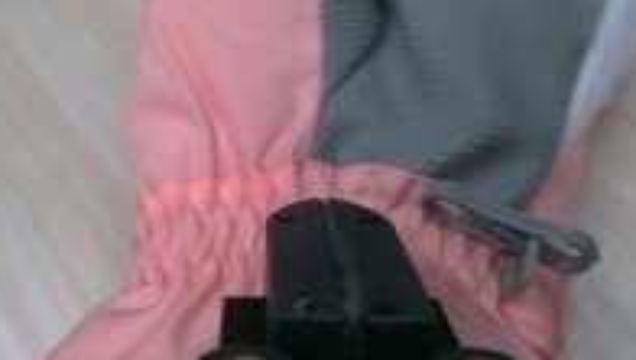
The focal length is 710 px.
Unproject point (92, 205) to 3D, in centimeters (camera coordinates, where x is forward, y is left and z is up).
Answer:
(16.7, 5.5, -0.6)

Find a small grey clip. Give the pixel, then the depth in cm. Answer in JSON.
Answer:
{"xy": [514, 241], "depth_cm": 12.7}

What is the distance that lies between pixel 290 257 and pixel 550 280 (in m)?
0.06

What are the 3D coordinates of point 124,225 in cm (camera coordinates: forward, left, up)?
(16.4, 4.6, -1.1)

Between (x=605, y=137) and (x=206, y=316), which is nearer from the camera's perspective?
(x=206, y=316)

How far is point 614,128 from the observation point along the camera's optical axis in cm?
16.2

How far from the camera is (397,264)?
90mm

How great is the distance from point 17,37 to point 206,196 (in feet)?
0.31

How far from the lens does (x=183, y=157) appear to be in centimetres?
14.9

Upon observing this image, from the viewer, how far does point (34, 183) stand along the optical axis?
0.565ft

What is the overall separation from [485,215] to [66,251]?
0.10 m

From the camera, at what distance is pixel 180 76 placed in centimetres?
15.8

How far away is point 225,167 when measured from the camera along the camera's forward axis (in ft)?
0.48

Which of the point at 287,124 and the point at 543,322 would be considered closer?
the point at 543,322

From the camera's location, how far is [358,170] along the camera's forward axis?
0.14 m

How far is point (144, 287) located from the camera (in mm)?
130

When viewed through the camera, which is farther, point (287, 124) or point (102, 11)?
point (102, 11)

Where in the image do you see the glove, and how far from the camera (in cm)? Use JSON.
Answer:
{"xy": [410, 27], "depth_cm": 16.4}

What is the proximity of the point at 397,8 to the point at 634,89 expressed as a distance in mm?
56
